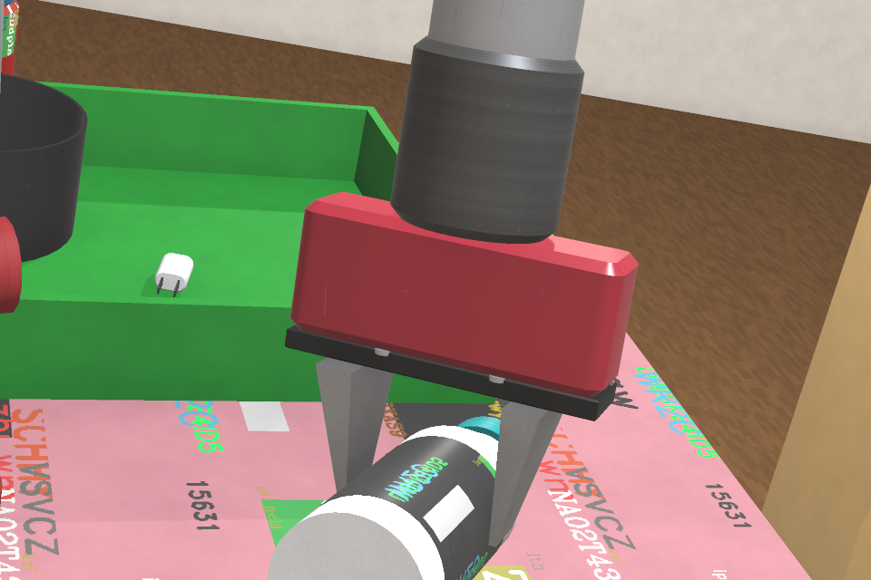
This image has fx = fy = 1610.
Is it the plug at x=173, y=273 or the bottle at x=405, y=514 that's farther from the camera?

The plug

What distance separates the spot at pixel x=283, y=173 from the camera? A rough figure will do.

Roughly 1.5 m

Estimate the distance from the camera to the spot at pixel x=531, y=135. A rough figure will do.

Roughly 0.4 m

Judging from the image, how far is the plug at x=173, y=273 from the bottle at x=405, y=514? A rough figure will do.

Roughly 0.8 m

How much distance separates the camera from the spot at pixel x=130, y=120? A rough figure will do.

Roughly 1.4 m

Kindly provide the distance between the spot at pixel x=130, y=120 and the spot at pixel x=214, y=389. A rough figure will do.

Roughly 0.4 m

